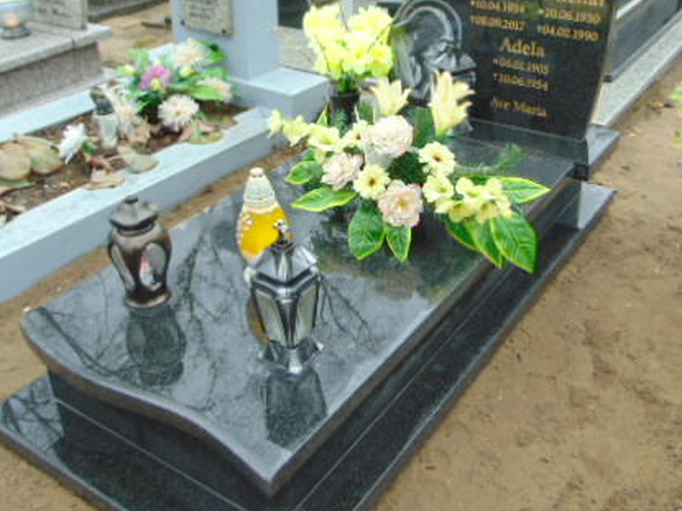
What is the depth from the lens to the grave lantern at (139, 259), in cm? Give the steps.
Edges: (122, 201), (162, 302)
True span across the line of sight: about 22.5 cm
Span in the image = sqrt((162 - 122)^2 + (302 - 201)^2) = 109 px
Focal length: about 760 px
Depth = focal length * true span / span in the image = 760 * 22.5 / 109 = 156.9 cm
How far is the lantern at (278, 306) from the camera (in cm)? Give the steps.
Edges: (275, 225), (306, 367)
True span across the line of sight: about 26.6 cm
Span in the image = sqrt((306 - 275)^2 + (367 - 225)^2) = 145 px
Depth = focal length * true span / span in the image = 760 * 26.6 / 145 = 139.4 cm
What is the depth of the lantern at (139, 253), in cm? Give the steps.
Edges: (122, 201), (162, 302)
True span across the line of sight: about 22.5 cm
Span in the image = sqrt((162 - 122)^2 + (302 - 201)^2) = 109 px
Depth = focal length * true span / span in the image = 760 * 22.5 / 109 = 156.9 cm
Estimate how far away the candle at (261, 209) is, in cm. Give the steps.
Edges: (264, 171), (246, 263)
True span across the line of sight: about 22.6 cm
Span in the image = sqrt((264 - 246)^2 + (263 - 171)^2) = 94 px
Depth = focal length * true span / span in the image = 760 * 22.6 / 94 = 182.7 cm
